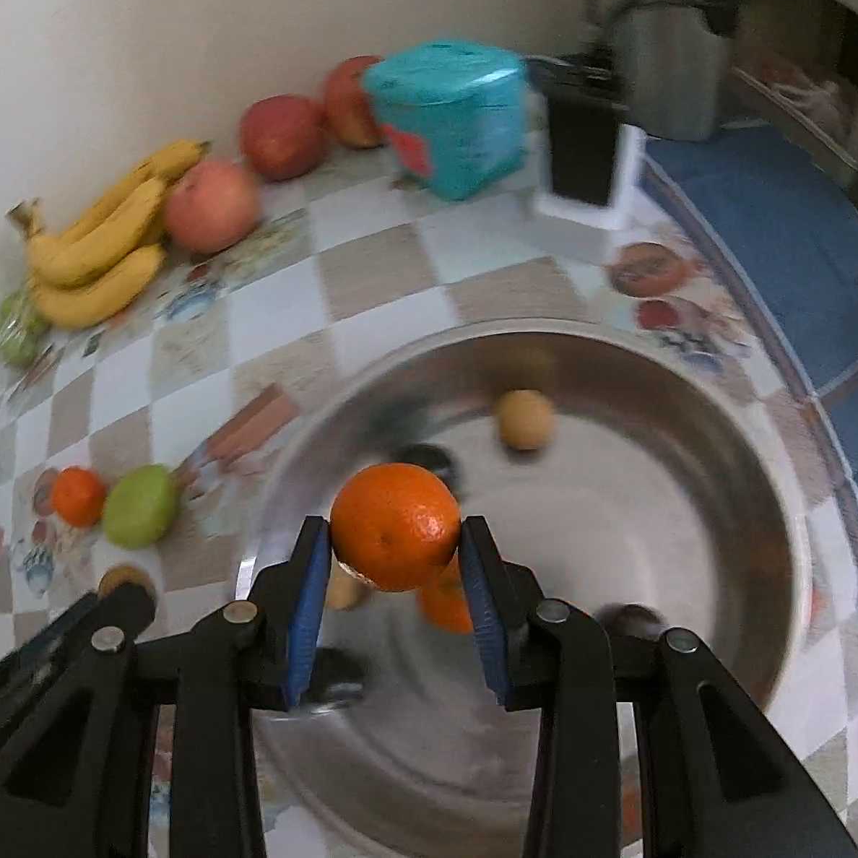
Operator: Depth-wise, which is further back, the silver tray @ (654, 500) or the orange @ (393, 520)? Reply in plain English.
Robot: The silver tray is the more distant one.
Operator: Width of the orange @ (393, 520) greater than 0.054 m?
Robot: no
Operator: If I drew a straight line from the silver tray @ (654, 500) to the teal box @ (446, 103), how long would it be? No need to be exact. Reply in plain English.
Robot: Around 0.22 m, point to point.
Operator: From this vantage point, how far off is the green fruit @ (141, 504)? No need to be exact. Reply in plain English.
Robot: 0.20 m.
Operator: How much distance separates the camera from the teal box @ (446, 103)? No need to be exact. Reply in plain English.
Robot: Roughly 0.19 m.
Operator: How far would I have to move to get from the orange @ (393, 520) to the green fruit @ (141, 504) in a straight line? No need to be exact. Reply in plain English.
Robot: Roughly 0.16 m.
